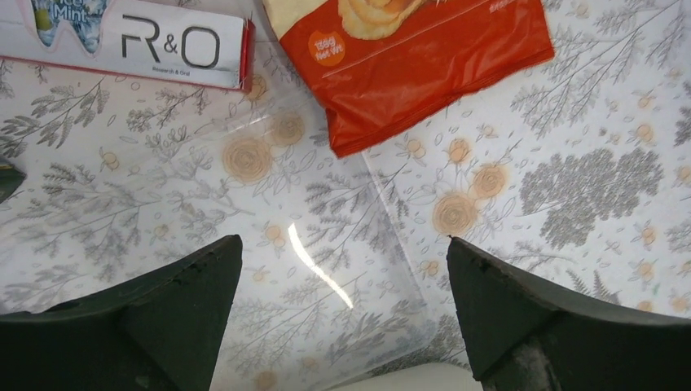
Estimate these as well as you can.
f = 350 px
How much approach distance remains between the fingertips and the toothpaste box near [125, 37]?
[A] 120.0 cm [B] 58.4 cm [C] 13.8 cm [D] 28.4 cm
C
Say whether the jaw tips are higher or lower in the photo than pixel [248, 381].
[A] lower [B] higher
B
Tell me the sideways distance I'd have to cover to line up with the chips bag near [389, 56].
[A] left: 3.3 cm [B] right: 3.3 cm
B
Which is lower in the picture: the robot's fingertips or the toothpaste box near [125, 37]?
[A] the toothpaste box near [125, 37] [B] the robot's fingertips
B
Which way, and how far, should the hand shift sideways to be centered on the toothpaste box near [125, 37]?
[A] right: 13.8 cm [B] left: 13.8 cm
B
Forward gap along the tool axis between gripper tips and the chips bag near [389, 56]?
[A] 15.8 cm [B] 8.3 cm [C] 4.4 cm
A
